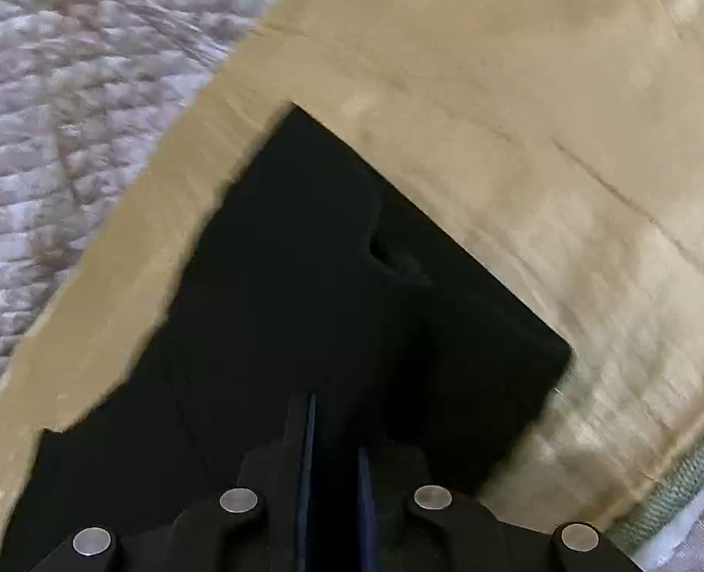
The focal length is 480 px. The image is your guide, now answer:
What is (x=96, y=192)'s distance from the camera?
49.2 cm

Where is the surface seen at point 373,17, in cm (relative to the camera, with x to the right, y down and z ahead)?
(1.6, -18.0, 28.4)

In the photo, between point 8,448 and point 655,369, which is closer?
point 655,369

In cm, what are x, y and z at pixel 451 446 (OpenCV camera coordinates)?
(2.8, 4.5, 12.7)

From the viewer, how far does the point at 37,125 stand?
1.325ft

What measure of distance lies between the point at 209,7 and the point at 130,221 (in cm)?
25.7

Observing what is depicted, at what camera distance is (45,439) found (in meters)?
0.305

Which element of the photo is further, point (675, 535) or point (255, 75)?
point (255, 75)

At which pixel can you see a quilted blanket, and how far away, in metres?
(8, 100), 0.373 metres

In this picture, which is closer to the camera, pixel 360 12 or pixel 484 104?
pixel 484 104

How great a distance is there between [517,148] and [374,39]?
0.500ft

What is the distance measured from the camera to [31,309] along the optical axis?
0.506 m

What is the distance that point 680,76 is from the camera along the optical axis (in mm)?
134

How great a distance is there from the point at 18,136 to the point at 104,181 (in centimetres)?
12.2

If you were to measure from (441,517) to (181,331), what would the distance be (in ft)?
0.607

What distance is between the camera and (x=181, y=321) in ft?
0.751

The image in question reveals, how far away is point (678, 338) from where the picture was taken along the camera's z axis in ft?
0.360

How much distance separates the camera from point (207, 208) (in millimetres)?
322
